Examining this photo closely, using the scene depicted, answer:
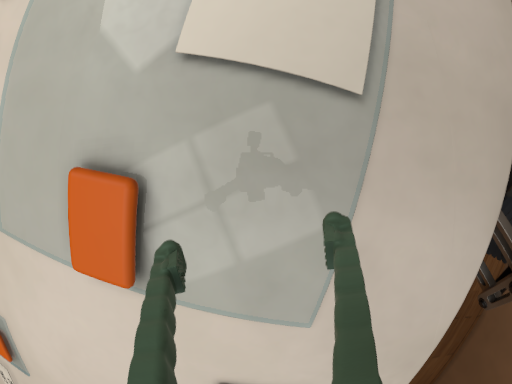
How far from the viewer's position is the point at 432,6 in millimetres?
206

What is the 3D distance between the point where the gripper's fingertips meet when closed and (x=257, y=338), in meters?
0.196

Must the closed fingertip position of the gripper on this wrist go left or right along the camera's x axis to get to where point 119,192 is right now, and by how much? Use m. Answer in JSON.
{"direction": "left", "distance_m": 0.130}

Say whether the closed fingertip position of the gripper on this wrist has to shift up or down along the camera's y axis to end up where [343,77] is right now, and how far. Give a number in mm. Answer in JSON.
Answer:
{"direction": "up", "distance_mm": 147}

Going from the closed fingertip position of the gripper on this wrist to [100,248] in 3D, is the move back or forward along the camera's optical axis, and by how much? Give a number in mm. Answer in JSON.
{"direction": "forward", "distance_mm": 62}

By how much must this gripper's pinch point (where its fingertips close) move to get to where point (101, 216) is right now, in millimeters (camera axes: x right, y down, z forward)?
(-156, -10, 55)

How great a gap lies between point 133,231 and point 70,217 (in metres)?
0.080

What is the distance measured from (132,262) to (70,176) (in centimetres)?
11.5

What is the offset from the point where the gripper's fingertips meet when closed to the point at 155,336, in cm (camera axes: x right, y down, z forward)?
(-3.4, 1.7, -9.5)

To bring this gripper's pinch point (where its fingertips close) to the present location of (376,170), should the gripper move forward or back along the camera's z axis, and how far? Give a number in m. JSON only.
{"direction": "forward", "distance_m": 0.078}

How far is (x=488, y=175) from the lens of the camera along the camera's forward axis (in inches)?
9.83

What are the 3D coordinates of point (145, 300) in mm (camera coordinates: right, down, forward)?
(-51, 50, 101)

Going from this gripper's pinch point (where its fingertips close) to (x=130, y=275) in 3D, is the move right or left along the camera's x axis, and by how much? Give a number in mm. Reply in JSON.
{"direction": "left", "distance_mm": 135}

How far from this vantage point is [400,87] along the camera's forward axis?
0.755 ft

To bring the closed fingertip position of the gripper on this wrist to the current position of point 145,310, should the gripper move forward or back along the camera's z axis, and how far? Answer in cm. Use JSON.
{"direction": "back", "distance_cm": 7.7}

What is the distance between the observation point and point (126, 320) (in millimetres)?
286

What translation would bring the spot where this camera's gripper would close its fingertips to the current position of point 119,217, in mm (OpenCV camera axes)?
(-133, -10, 55)

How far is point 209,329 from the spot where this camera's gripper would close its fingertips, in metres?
0.191

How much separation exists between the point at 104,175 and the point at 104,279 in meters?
0.120

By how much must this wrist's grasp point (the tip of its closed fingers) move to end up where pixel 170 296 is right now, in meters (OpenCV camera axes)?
(-0.040, 0.016, -0.058)
